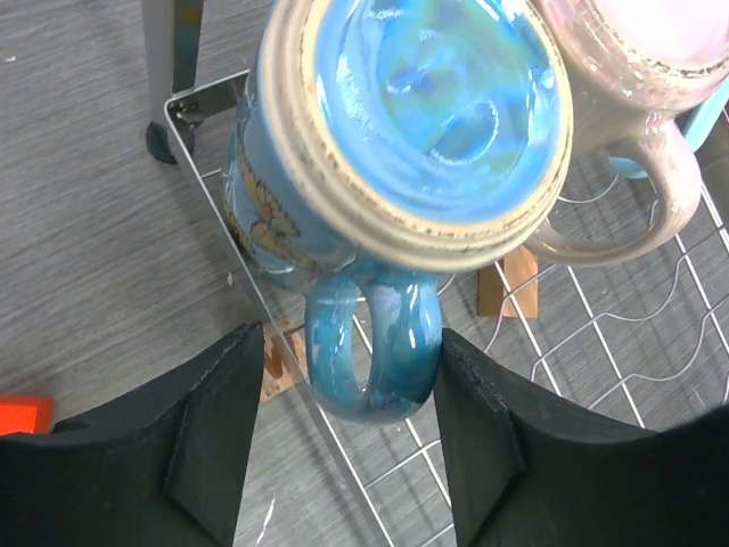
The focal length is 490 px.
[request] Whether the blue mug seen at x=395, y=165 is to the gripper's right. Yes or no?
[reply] Yes.
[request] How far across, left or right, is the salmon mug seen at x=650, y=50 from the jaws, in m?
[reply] Right 0.085 meters.
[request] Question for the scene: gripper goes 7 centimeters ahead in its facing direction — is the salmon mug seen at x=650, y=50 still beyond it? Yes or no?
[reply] No.
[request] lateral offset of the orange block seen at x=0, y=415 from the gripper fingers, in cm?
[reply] Left 13.9 centimeters.
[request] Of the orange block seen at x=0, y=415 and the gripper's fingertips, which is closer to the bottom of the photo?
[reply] The orange block seen at x=0, y=415.
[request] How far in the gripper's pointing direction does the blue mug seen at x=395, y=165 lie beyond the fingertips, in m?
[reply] About 0.005 meters.
